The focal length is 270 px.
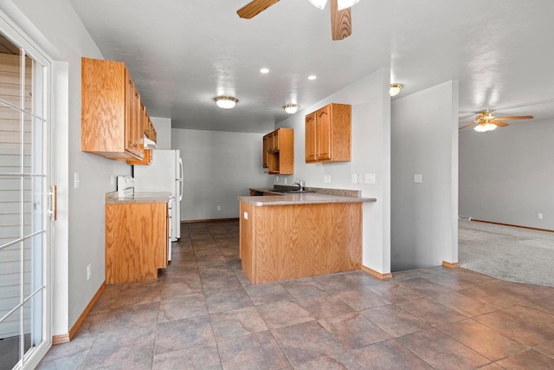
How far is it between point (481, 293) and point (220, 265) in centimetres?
293

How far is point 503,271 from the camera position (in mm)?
3398

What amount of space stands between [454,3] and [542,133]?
6.18 metres

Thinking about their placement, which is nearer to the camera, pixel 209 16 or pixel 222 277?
pixel 209 16

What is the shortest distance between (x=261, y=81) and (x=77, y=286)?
2.92 meters

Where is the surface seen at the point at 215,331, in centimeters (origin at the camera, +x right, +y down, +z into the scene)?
(-45, 109, 203)

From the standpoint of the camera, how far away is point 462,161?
301 inches

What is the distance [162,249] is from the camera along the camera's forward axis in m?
3.07

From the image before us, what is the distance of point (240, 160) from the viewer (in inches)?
295

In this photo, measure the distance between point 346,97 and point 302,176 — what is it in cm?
185

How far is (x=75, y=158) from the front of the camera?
204cm

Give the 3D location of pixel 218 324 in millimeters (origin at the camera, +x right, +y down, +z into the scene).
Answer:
(-456, 1089, 2131)

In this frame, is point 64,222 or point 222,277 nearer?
point 64,222

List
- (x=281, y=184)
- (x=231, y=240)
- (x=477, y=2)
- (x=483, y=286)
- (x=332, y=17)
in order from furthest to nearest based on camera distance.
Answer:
(x=281, y=184), (x=231, y=240), (x=483, y=286), (x=477, y=2), (x=332, y=17)

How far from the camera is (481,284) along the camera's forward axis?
2.98 m

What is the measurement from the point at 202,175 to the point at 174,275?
13.9 ft

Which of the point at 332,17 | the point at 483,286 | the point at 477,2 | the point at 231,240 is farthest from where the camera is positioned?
the point at 231,240

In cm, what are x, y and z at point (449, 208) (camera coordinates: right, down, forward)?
(225, 30, 355)

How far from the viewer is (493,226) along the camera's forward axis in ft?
21.4

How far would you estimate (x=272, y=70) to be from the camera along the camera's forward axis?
10.6 feet

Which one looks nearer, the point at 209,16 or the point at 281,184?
the point at 209,16

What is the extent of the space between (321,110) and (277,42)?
1.43 metres

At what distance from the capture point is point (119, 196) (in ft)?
11.3
